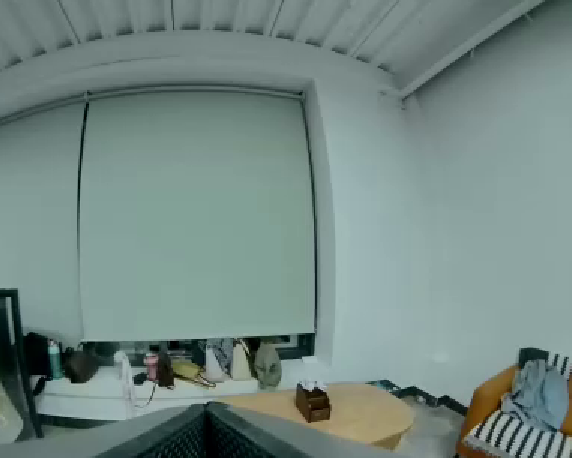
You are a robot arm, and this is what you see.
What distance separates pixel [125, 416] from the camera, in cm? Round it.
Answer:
87 cm
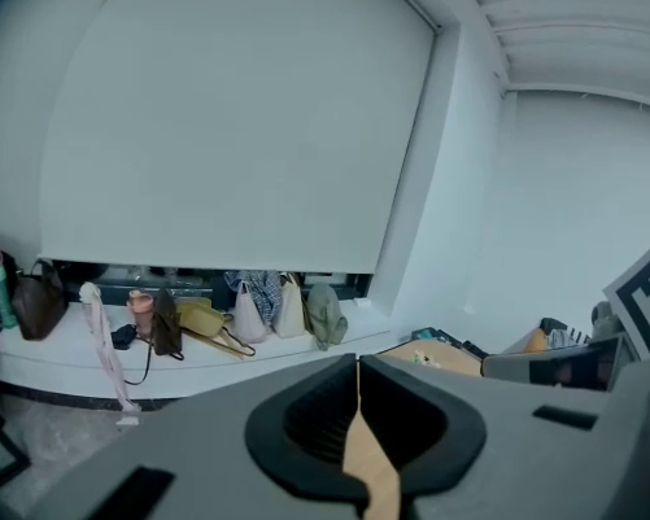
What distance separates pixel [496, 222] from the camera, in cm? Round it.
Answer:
143 cm
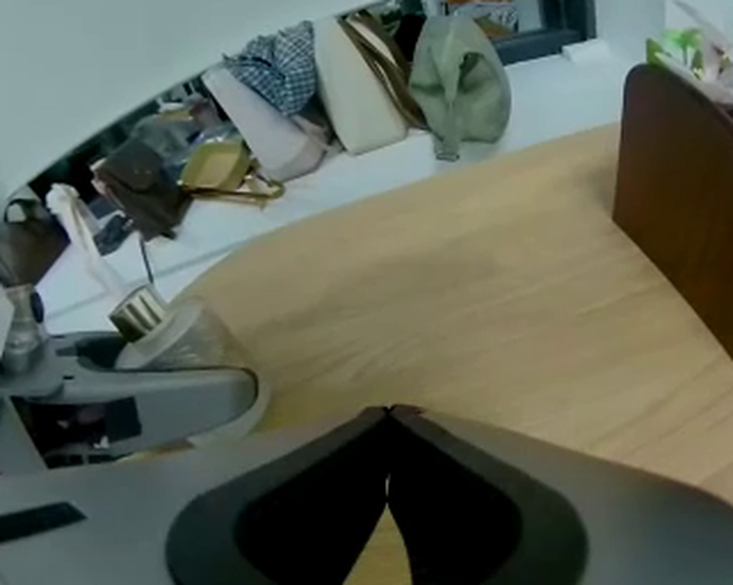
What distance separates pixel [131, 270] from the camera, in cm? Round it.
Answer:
78 cm
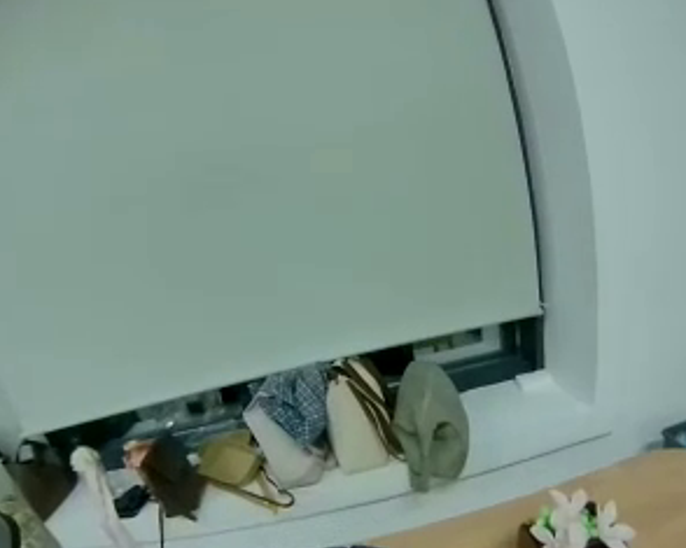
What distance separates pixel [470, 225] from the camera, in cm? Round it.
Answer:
96 cm
